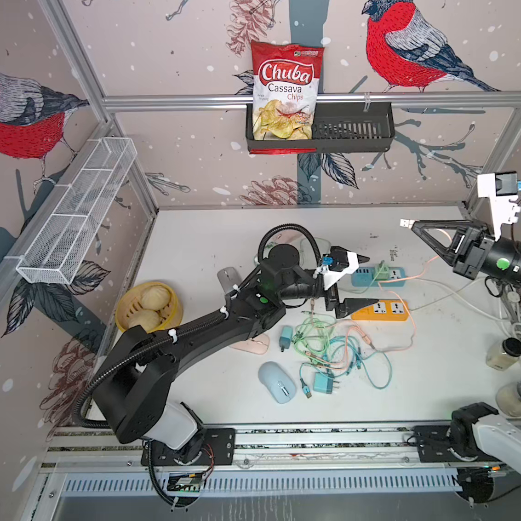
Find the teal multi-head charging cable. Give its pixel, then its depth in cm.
(328, 363), 85.4 cm
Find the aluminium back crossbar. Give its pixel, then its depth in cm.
(317, 98), 89.1 cm
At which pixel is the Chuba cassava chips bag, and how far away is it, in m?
(286, 78), 0.844 m
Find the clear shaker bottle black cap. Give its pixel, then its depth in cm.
(503, 356), 81.2 cm
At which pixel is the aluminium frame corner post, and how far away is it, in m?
(53, 7), 0.756 m
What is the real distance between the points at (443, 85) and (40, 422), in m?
1.30
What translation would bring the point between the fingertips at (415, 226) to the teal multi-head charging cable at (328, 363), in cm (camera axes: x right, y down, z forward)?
-9.8, 34.3, 34.2
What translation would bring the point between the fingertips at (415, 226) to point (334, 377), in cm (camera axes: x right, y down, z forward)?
-8.4, 37.2, 32.6
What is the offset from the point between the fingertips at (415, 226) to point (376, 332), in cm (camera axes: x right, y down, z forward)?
4.1, 28.3, 41.5
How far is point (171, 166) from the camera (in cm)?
114.8
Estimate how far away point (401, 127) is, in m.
1.04
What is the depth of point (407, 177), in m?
1.20
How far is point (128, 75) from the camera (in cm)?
90.9
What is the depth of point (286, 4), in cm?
80.7
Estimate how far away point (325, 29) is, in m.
0.84
